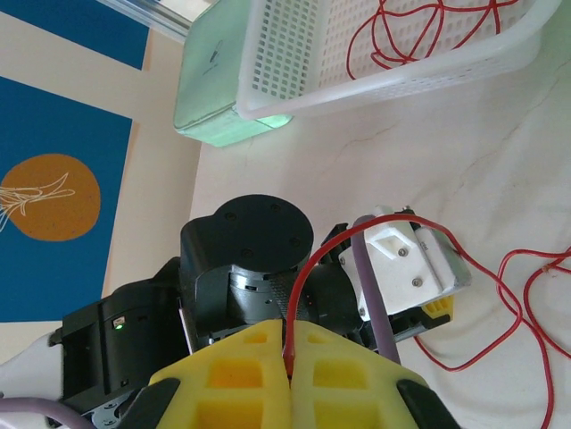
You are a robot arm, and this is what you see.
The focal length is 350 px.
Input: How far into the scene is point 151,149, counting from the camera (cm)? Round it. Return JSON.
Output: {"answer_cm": 75}
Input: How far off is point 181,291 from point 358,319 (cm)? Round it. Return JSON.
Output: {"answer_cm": 12}
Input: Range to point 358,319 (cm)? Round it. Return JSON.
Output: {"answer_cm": 24}
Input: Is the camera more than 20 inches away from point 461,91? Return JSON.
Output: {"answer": false}
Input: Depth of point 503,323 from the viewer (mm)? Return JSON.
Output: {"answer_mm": 287}
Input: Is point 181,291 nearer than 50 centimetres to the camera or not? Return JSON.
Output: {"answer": true}
